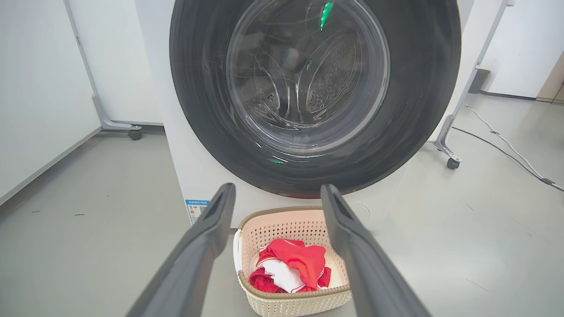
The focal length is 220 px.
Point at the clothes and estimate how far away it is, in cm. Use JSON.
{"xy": [294, 259], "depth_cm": 47.6}
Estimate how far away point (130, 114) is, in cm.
108.1
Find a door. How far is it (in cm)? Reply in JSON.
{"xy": [418, 88], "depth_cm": 36.6}
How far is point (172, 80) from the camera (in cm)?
38.5
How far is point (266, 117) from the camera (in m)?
0.485
